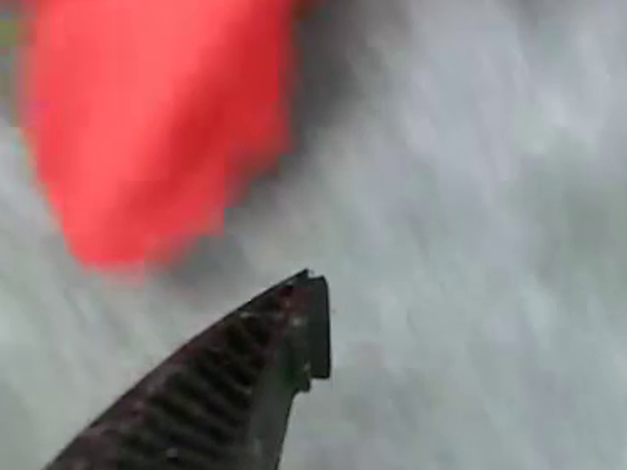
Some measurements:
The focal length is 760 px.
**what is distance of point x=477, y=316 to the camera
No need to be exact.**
0.20m

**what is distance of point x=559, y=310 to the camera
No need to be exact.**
0.20m

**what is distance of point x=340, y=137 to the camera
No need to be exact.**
0.19m

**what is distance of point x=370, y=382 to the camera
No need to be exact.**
0.21m

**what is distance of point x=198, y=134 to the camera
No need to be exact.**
0.19m

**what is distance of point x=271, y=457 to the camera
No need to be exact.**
0.11m

